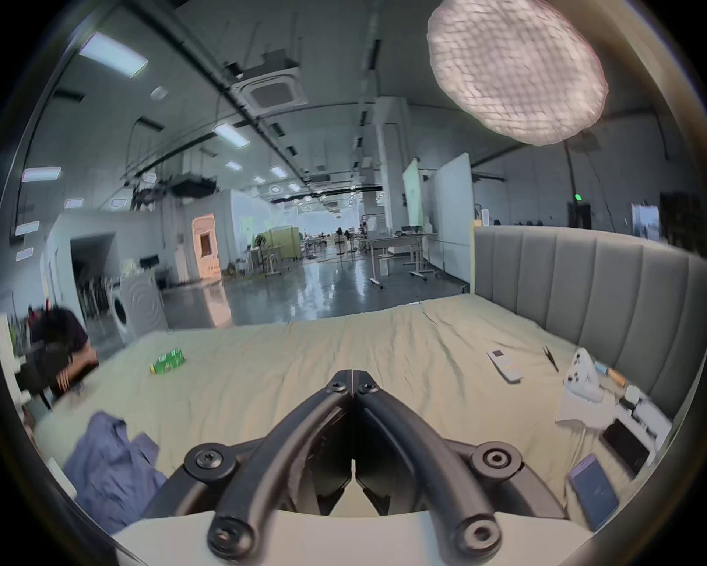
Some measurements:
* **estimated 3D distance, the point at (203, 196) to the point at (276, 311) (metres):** 6.3
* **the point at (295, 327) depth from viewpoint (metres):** 0.9
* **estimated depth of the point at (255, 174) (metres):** 6.4
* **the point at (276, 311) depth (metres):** 2.7
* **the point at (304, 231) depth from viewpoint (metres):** 6.8
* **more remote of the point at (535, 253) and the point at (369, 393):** point at (535, 253)
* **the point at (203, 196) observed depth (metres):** 5.7
